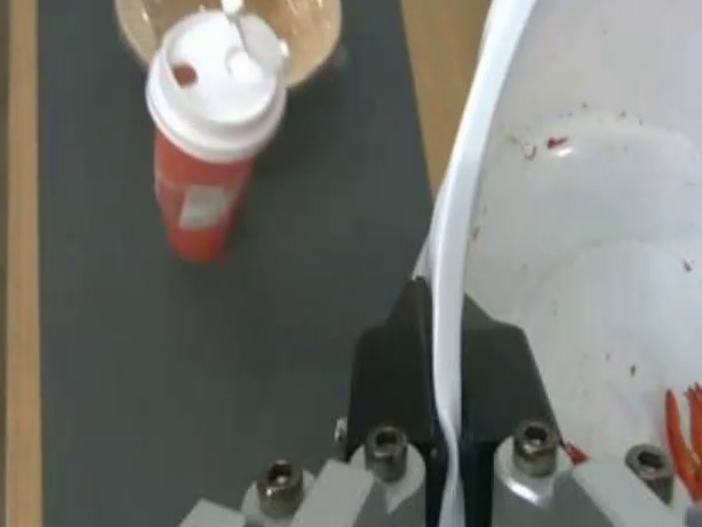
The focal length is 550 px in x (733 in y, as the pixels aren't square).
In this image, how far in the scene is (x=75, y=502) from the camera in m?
0.444

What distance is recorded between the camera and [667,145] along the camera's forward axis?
0.635 ft

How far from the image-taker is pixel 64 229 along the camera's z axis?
48.8 cm

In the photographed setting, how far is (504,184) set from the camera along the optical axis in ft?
0.586

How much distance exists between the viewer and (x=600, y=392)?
0.625 ft

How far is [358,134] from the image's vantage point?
635 mm

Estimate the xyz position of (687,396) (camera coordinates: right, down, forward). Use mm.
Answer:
(124, 37, 194)

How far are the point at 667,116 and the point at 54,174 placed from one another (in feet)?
1.578

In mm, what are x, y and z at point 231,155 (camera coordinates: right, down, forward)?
(-78, -54, 369)

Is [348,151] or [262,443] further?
[348,151]

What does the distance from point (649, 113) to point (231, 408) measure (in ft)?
1.342

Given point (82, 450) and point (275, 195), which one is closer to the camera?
point (82, 450)

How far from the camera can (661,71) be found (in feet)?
0.591

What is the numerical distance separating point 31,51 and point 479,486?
0.545 m

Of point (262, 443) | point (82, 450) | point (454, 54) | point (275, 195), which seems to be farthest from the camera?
point (454, 54)

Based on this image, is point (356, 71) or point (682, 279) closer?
point (682, 279)

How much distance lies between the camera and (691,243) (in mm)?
199

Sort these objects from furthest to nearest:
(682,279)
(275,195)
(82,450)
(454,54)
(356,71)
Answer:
(454,54) → (356,71) → (275,195) → (82,450) → (682,279)

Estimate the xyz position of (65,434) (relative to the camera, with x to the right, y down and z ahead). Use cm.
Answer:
(-22.6, 10.2, 45.3)

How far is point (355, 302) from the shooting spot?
58.4 centimetres

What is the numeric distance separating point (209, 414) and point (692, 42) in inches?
17.00

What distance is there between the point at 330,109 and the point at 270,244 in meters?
0.145

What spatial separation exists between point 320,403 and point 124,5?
322mm
